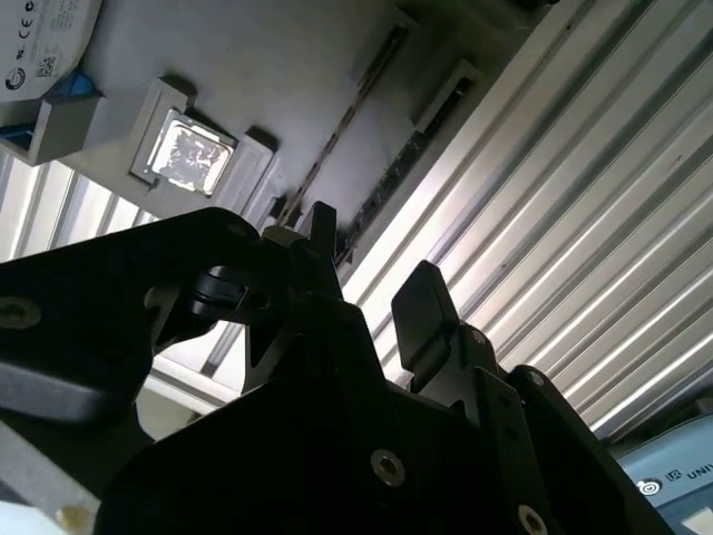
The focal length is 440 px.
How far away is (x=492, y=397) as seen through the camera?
0.292 feet

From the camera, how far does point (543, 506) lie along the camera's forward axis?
0.067m

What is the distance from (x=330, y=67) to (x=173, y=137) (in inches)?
3.36

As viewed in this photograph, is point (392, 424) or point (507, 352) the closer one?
point (392, 424)

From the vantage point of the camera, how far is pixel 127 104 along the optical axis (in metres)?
0.221

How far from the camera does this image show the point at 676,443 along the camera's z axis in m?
0.283

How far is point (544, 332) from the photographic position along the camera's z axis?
282mm

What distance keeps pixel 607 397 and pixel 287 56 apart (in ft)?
0.979

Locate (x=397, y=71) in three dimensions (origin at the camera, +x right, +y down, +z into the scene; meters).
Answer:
(0.020, -0.093, 0.209)

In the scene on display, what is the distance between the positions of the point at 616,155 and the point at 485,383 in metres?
0.194

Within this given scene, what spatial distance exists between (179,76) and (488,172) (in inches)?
6.48

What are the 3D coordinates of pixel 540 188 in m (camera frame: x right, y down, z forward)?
(0.101, -0.042, 0.239)

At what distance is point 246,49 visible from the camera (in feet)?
0.680

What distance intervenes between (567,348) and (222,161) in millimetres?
242

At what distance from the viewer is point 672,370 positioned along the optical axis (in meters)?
0.292

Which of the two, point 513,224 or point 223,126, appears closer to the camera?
point 223,126

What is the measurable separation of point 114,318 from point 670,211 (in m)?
0.276

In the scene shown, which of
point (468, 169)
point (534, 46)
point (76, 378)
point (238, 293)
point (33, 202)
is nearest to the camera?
point (76, 378)

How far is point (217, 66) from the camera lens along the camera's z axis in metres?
0.211

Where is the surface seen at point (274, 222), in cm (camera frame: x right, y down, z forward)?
(-4.4, -2.4, 24.1)

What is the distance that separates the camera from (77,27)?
19.2 centimetres

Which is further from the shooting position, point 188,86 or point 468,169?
point 468,169

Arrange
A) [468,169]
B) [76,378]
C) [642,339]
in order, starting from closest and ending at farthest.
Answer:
[76,378] → [468,169] → [642,339]
